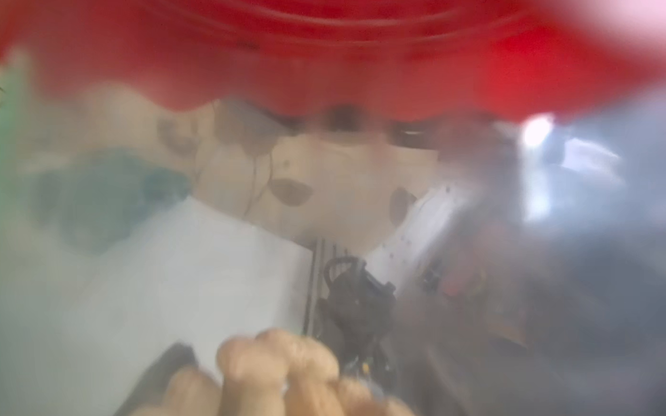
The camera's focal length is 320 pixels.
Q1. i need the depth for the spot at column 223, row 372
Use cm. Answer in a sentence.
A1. Seen from the camera, the spot at column 223, row 372 lies at a depth of 9 cm.

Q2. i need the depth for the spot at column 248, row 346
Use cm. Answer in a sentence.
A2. Seen from the camera, the spot at column 248, row 346 lies at a depth of 9 cm.

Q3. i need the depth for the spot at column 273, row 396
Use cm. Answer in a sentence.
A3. Seen from the camera, the spot at column 273, row 396 lies at a depth of 8 cm.

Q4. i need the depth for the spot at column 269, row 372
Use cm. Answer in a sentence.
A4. Seen from the camera, the spot at column 269, row 372 lies at a depth of 9 cm.

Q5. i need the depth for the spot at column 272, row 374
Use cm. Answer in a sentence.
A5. Seen from the camera, the spot at column 272, row 374 lies at a depth of 9 cm.

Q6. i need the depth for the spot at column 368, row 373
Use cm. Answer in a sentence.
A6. Seen from the camera, the spot at column 368, row 373 lies at a depth of 29 cm.

